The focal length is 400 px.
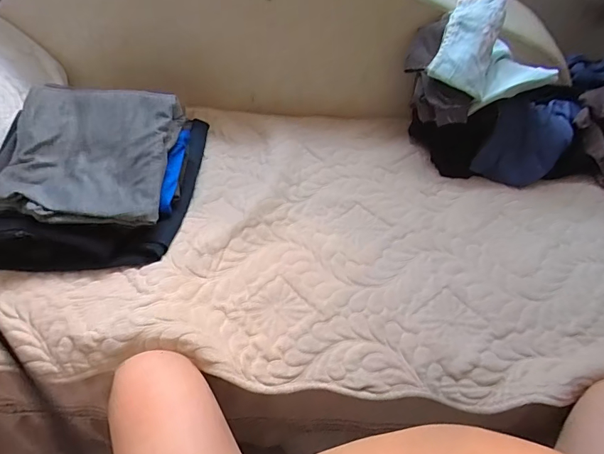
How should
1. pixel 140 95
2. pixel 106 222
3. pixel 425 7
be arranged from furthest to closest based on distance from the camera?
pixel 425 7 > pixel 140 95 > pixel 106 222

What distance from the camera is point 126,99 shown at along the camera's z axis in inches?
26.95

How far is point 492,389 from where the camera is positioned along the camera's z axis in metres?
0.534

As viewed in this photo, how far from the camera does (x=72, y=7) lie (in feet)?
2.543

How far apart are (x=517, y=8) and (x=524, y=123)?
0.389 meters

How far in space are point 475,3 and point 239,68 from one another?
1.560 feet

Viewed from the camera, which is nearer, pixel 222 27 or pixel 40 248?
pixel 40 248

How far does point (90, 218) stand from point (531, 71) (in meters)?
0.751

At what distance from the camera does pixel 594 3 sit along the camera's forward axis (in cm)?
92.4

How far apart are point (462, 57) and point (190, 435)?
0.707 metres

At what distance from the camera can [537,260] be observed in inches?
25.57

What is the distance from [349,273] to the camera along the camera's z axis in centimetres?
61.9

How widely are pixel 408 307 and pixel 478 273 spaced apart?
5.30 inches

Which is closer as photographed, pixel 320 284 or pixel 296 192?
pixel 320 284

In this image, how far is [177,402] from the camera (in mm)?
447

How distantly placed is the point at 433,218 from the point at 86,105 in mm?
630

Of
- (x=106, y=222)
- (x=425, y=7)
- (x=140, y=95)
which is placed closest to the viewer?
(x=106, y=222)

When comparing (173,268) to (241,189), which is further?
(241,189)

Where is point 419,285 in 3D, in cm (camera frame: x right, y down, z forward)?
(18.1, 9.0, 61.3)

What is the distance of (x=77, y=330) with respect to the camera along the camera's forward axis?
552mm

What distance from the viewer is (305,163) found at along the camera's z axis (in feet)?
2.572

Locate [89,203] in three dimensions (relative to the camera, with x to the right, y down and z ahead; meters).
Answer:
(-0.316, -0.035, 0.609)

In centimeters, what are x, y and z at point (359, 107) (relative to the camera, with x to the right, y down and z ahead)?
(12.6, -26.2, 88.0)
